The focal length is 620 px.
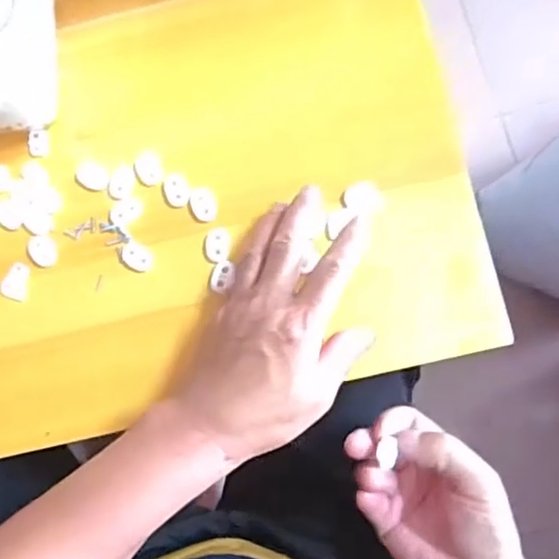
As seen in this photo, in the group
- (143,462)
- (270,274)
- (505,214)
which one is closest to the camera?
(143,462)

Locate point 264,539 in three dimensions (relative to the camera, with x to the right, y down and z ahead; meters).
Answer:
(-0.013, 0.209, 0.474)

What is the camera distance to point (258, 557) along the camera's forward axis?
1.517ft

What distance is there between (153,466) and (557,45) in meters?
1.298

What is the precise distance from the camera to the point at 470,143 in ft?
3.467

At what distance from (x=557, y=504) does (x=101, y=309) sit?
0.858 m

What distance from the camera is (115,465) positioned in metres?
0.340

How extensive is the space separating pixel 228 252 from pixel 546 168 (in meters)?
0.586

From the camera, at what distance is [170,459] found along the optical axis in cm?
33.7

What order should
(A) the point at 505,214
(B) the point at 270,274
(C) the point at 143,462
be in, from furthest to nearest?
(A) the point at 505,214, (B) the point at 270,274, (C) the point at 143,462

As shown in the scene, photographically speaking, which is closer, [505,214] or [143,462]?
[143,462]

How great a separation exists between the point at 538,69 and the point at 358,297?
3.547ft

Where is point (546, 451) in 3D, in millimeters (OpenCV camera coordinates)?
(407, 274, 1001)

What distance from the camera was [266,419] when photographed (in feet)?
1.153

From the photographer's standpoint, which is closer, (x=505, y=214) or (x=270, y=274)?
(x=270, y=274)

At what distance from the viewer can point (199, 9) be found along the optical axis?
1.613 feet

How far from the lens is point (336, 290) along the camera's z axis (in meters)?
0.375

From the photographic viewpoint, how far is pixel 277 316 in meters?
0.360

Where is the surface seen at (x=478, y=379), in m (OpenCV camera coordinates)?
(0.319, 0.171, 1.055)

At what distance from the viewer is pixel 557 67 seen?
1343 mm

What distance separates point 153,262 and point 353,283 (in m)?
0.144

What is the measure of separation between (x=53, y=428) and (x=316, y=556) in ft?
0.747
